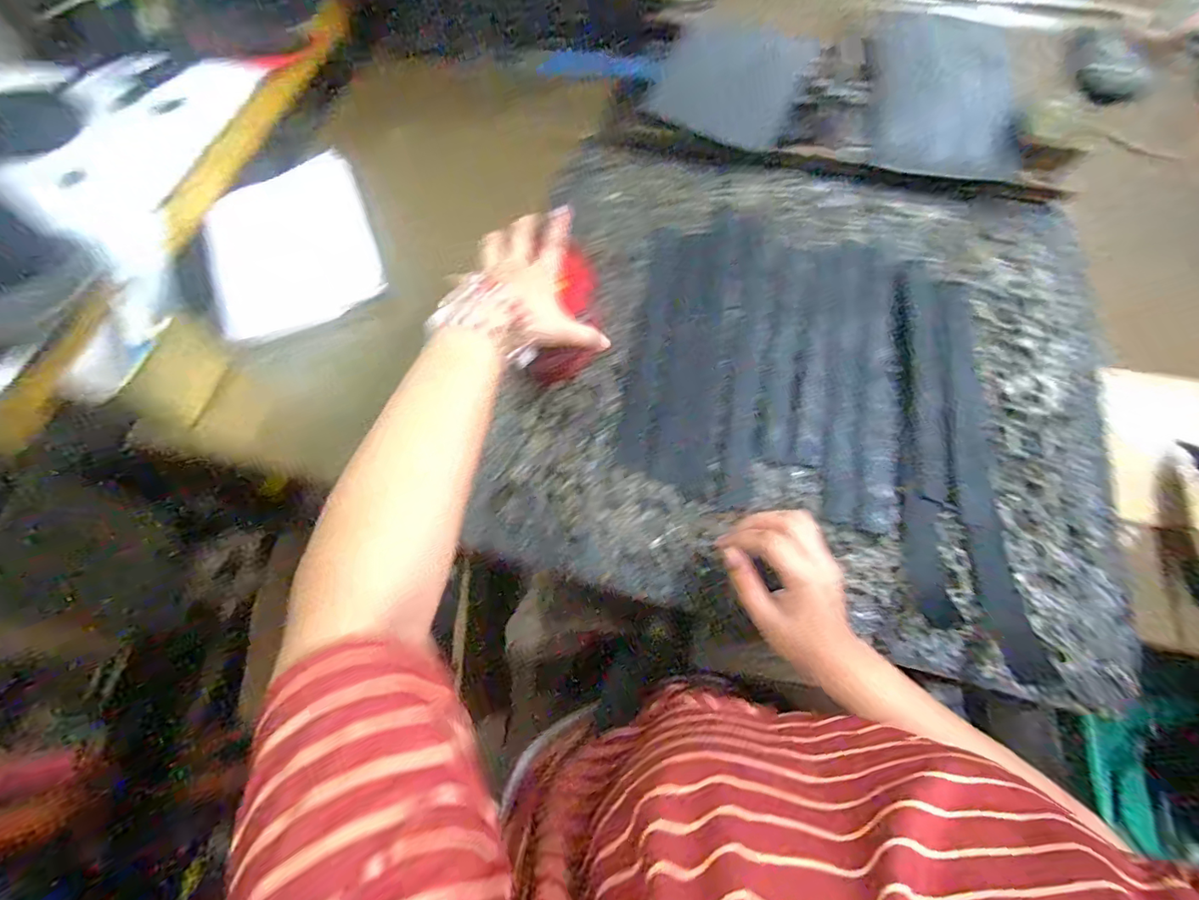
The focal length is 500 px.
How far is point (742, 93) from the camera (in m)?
0.598
